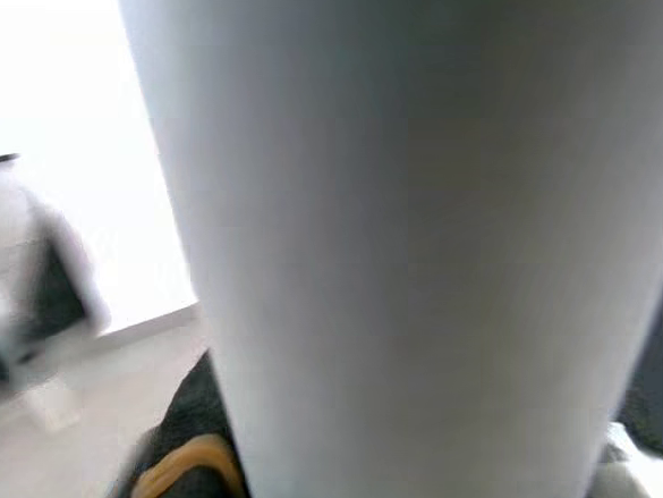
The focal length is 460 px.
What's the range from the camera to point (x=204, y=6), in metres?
roughly 0.035 m

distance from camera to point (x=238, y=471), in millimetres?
roughly 63 mm

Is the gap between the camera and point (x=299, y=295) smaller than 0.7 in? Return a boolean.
false

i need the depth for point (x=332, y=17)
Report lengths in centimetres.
roughly 3.3 cm

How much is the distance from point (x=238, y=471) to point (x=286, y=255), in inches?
roughly 1.5 in

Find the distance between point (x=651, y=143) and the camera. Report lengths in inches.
roughly 1.4 in

